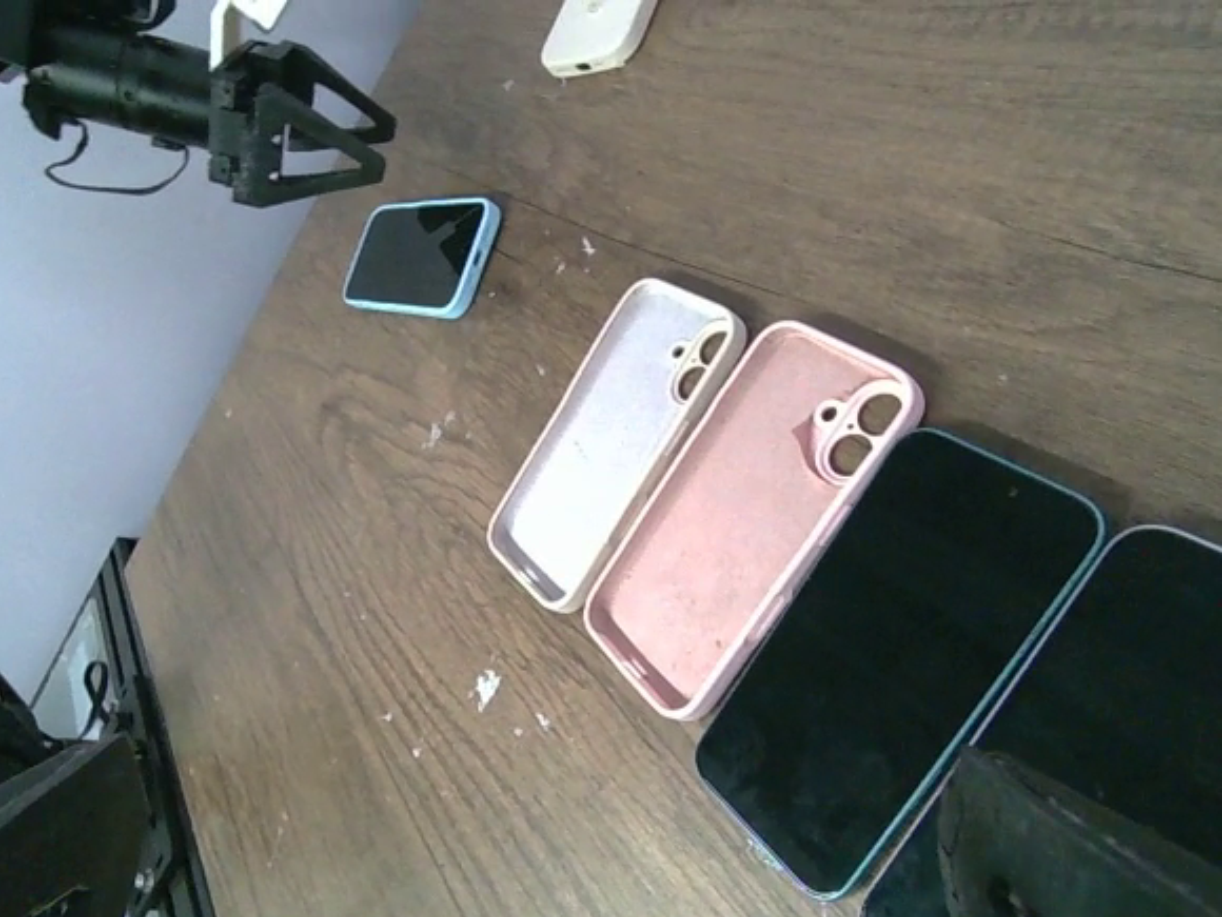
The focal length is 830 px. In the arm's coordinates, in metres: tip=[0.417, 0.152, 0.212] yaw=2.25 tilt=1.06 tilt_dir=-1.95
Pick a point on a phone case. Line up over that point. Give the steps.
Phone case: pixel (666, 348)
Spot straight below the gripper: (1018, 846)
Offset right in the picture ≈ -0.101 m
Offset up in the picture ≈ 0.211 m
Picture right, in the arm's axes = (cos(yaw), sin(yaw)) = (cos(2.25), sin(2.25)) = (-0.628, 0.778)
Picture up, in the arm's axes = (-sin(yaw), cos(yaw)) = (-0.778, -0.628)
Move = offset right · picture right + offset up · picture up = -0.101 · (-0.628, 0.778) + 0.211 · (-0.778, -0.628) = (-0.101, -0.211) m
Goal = tip + move = (0.417, 0.152) + (-0.101, -0.211) = (0.316, -0.059) m
Distance to move = √((-0.101)² + (-0.211)²) = 0.234 m
Lined up before moving (within 0.02 m)? 0.234 ≥ 0.02, so no
